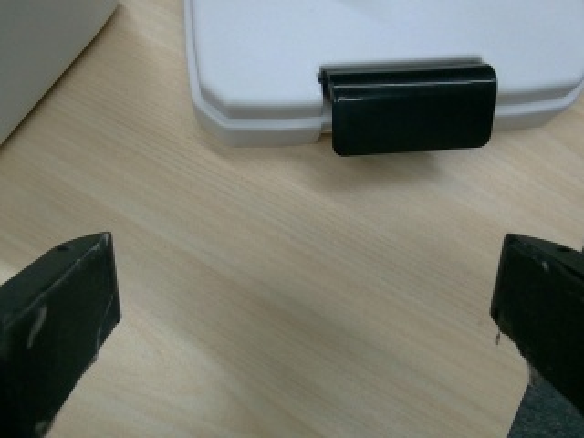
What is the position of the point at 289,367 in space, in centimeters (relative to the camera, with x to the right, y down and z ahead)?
(-0.1, 6.2, 16.5)

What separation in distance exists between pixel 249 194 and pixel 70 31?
4.26 inches

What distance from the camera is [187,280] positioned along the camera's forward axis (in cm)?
17.0

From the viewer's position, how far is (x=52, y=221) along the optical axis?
0.562 ft

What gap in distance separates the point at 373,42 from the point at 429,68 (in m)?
0.026

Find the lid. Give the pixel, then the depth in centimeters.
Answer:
[395, 44], 16.8 centimeters

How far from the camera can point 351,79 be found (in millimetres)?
160

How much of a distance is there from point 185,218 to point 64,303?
0.360 feet

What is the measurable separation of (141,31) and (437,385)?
0.213 metres

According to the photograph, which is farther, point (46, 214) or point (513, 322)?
point (46, 214)

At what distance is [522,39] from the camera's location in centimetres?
17.2

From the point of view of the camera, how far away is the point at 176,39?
19.3 cm

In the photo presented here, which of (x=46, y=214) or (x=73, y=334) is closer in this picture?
(x=73, y=334)

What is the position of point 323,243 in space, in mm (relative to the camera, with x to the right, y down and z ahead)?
(14, 11, 177)

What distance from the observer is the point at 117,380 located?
0.524 feet

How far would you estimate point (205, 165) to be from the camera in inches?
7.13

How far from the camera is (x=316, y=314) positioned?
0.170 metres

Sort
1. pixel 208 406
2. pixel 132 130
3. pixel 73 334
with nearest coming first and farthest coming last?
pixel 73 334 < pixel 208 406 < pixel 132 130
